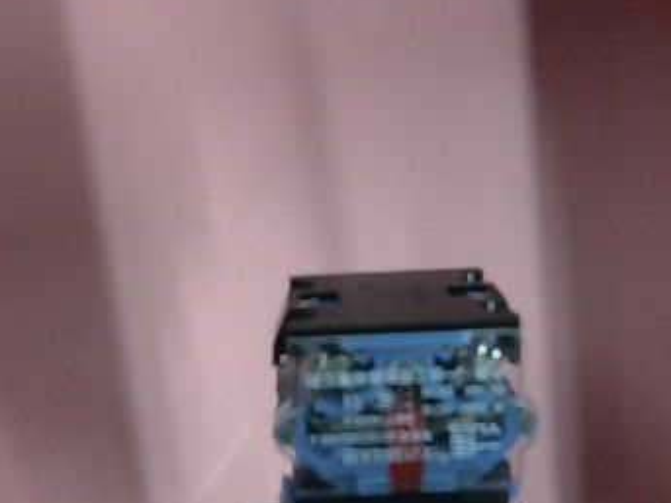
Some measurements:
[request] Give the depth of the spot at pixel (499, 333) relative to the camera.
[reply] It's about 12.3 centimeters away.
[request] How far back from the lens is the spot at pixel (237, 100)?
[reply] The depth is 19.8 centimeters.
[request] Camera-to-spot at pixel (30, 229) range?
[reply] 19.7 centimeters.
[request] Depth-wise, the spot at pixel (366, 472) or the spot at pixel (345, 134): which comes first?
[reply] The closer one is the spot at pixel (366, 472).
[request] From the camera, how far is the spot at pixel (253, 249)?
[reply] About 20.6 centimeters from the camera.
